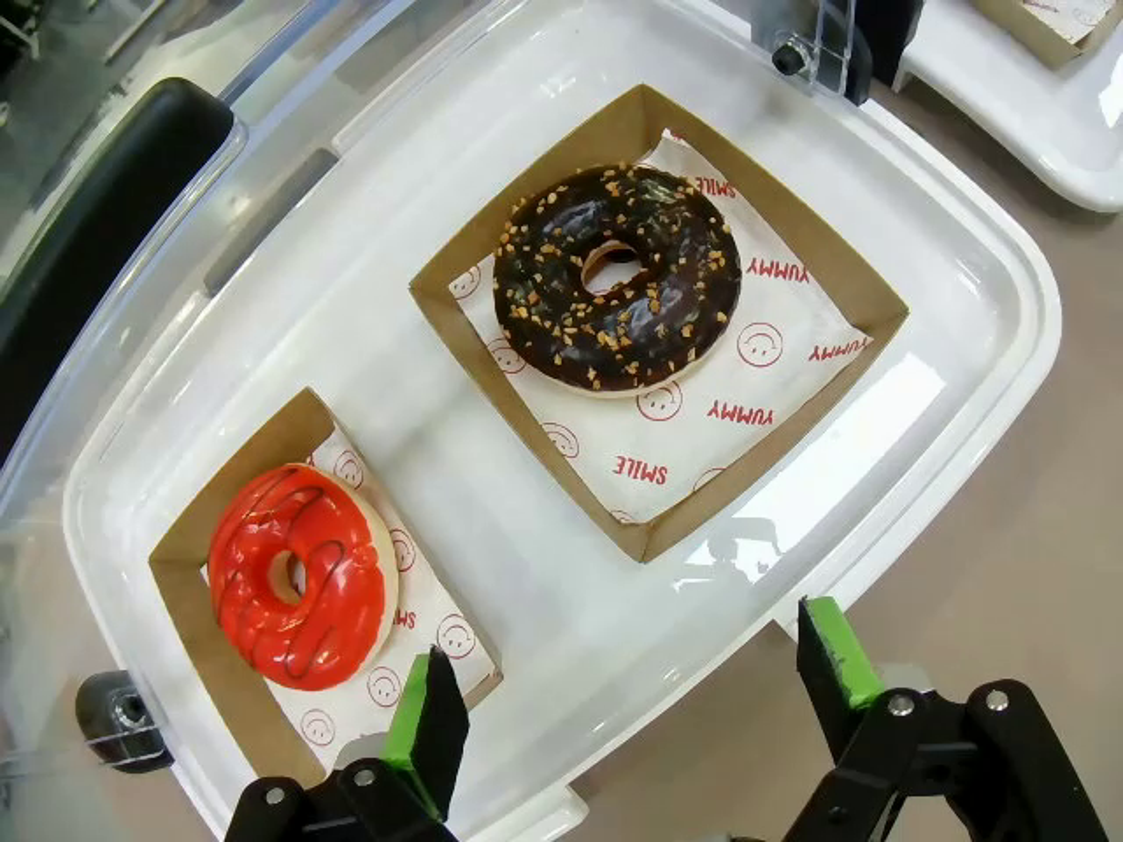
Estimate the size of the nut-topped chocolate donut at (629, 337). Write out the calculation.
Actual size ≈ 9.1 cm
Edge pixels: (503, 327), (729, 230)
Apparent size = √((729 - 503)² + (327 - 230)²) = 246 px
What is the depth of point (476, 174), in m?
0.277
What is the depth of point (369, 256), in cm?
28.3
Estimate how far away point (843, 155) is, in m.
0.228
